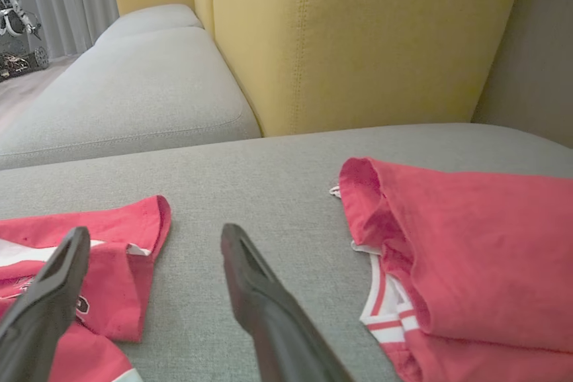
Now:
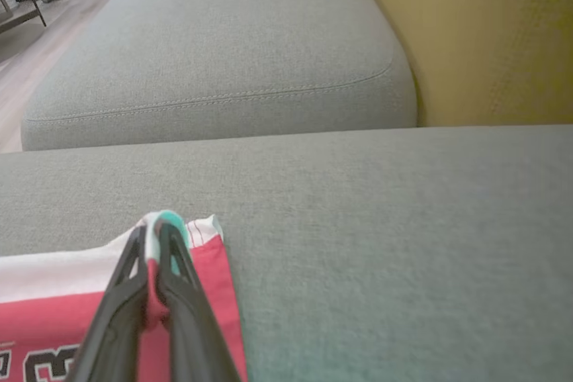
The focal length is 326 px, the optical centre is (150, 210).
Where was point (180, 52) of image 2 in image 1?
[112, 109]
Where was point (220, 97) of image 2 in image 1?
[140, 135]
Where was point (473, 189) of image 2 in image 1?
[259, 152]
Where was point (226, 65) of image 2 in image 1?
[143, 116]
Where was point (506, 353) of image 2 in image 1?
[259, 195]
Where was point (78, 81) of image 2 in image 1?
[37, 128]
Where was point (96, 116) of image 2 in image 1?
[52, 150]
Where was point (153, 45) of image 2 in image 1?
[93, 105]
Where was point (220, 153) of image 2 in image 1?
[140, 153]
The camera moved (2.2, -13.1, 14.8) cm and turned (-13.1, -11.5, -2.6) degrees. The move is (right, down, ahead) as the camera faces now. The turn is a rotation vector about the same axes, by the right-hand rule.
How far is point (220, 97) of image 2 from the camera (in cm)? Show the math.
Match in image 1: (140, 135)
Lens distortion: small
Corrected for the turn = (140, 135) rotated by (13.1, 11.5, 2.6) degrees = (214, 50)
Shift in y = 50 - 97 = -47 px
Pixels from centre = 50 - 210 = -160 px
Depth = (focal length * move down - pixels from centre * move ahead) / shift = (326 * (-13.1) - (-160) * 14.8) / (-47) = (-4270.6 - (-2368)) / (-47) = -1902.6 / (-47) = 40.5 cm
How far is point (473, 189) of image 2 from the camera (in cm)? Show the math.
Match in image 1: (259, 152)
Lens distortion: too large to triangulate
Depth: about 17.9 cm
